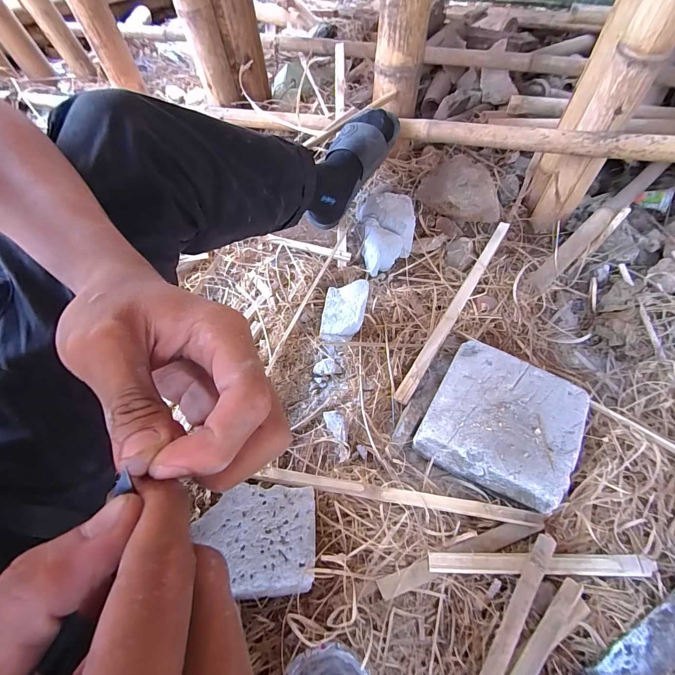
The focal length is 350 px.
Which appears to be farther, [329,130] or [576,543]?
[329,130]

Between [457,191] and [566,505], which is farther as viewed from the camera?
[457,191]

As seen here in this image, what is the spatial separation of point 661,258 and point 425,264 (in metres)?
0.58

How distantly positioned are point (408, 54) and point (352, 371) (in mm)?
693

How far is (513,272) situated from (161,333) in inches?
30.34

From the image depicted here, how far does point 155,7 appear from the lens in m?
1.81

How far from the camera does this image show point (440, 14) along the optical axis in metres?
1.32

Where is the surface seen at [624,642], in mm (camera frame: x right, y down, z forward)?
(314, 333, 384)

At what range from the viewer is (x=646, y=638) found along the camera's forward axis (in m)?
0.38

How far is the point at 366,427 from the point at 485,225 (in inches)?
23.65

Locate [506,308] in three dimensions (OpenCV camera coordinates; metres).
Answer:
(0.342, -0.059, 0.711)

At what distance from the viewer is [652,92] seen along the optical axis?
1158mm

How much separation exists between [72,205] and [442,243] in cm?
72.2

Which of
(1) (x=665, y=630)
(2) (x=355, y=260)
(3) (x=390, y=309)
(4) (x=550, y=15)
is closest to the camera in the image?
(1) (x=665, y=630)

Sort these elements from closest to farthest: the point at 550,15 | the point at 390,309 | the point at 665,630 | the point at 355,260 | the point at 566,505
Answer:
the point at 665,630
the point at 566,505
the point at 390,309
the point at 355,260
the point at 550,15

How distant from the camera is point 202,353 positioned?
0.499 feet

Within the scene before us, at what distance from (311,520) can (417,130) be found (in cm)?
78.1

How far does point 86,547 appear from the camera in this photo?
3.93 inches

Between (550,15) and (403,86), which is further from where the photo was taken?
(550,15)

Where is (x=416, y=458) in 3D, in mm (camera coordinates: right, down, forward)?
(125, 192, 558)

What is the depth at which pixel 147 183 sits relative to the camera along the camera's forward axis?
0.963 ft

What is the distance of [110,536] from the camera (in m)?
0.10

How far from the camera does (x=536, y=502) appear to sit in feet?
1.53
